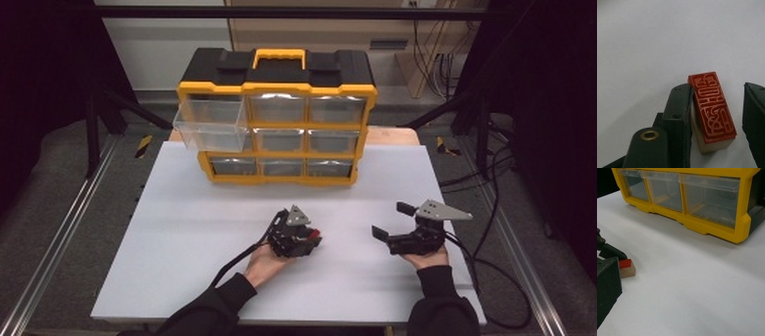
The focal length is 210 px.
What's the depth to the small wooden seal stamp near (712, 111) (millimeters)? 99
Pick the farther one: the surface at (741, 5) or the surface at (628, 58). surface at (741, 5)
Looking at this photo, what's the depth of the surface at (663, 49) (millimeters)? 144
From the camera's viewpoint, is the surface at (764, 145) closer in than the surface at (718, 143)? yes
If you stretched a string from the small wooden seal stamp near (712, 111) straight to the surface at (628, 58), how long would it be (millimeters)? 69
